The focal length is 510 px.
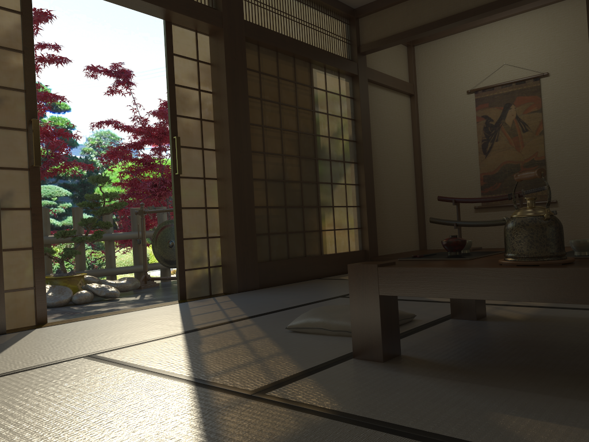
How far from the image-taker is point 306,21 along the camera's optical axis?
5.30 metres

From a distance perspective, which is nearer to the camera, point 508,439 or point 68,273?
point 508,439

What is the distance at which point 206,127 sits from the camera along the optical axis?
4360 millimetres

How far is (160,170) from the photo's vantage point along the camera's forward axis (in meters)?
7.85

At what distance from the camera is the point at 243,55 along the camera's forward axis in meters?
4.45

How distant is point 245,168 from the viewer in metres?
4.40

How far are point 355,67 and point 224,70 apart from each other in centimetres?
204

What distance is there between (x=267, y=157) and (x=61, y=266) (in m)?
2.50

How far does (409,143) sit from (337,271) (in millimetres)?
2380

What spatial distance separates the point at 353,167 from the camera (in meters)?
5.82

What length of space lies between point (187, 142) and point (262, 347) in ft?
8.10

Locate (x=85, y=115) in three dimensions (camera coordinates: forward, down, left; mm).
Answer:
(9846, -2026, 4025)

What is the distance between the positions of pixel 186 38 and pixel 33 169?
1.74 metres

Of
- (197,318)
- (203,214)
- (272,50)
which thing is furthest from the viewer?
(272,50)

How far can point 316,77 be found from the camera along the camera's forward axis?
5.38 metres

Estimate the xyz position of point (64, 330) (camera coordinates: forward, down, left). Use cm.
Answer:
(287, 62, 129)

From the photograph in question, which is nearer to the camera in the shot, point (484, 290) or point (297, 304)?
point (484, 290)

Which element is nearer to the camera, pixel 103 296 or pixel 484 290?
pixel 484 290

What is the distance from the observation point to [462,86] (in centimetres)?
652

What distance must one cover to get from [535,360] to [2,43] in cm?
338

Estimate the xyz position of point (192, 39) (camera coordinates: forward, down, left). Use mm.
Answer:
(4298, -1529, 855)

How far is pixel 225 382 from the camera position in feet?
5.53

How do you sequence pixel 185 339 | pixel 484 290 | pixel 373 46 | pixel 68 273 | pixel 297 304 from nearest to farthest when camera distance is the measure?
pixel 484 290, pixel 185 339, pixel 297 304, pixel 68 273, pixel 373 46
